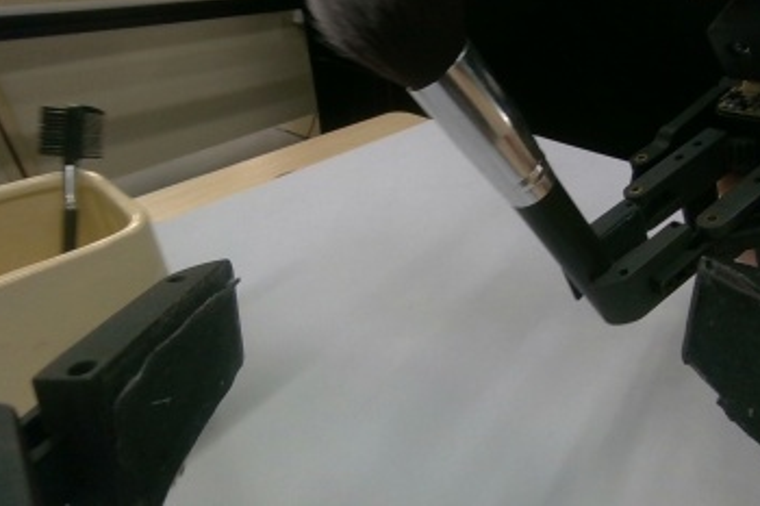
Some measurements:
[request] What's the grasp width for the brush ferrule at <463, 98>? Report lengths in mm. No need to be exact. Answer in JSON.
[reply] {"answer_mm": 18}
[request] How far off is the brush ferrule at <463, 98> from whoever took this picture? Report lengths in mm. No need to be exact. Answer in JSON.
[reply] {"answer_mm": 123}
